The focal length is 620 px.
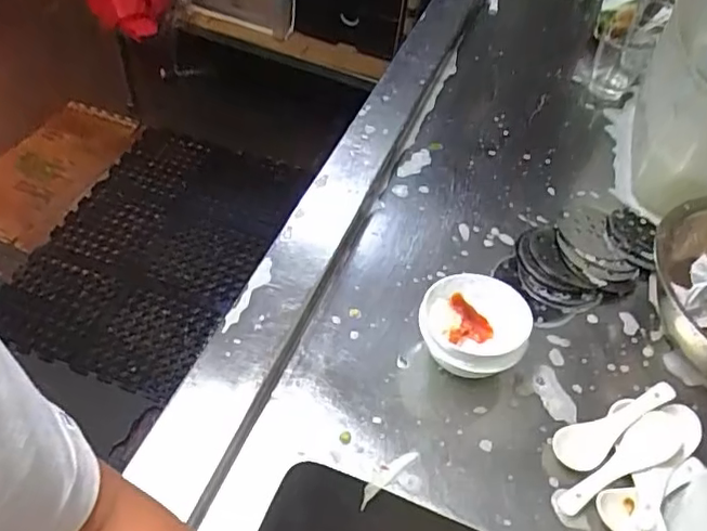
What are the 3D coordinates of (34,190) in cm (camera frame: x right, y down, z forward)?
(-107.1, -25.2, 207.8)

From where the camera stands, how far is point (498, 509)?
1.866 ft

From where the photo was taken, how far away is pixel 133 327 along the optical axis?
5.665 feet

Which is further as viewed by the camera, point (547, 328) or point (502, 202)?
point (502, 202)

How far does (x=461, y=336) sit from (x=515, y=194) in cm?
28.0

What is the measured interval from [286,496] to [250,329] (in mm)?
270

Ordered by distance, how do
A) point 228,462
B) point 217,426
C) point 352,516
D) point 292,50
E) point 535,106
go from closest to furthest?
point 228,462 → point 217,426 → point 352,516 → point 535,106 → point 292,50

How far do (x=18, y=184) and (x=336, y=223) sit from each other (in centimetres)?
165.8

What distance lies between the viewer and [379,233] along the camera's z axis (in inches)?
31.26

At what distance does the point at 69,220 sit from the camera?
1.994 m

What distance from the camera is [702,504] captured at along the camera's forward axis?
55.3cm

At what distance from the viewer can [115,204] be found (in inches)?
81.63

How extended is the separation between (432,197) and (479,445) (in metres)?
0.354

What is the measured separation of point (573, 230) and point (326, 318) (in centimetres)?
33.6

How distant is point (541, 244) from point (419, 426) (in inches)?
11.34

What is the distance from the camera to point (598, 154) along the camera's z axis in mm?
940

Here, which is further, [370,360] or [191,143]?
[191,143]

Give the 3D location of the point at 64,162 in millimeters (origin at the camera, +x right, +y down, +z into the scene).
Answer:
(-1059, -378, 2270)

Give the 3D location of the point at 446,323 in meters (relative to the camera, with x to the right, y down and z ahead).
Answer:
(0.097, 0.061, 0.650)

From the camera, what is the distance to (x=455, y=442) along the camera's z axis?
605 millimetres

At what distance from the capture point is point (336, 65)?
1.840 metres

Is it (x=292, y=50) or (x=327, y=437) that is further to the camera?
(x=292, y=50)

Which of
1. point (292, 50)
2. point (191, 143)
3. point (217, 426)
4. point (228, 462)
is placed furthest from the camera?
point (191, 143)
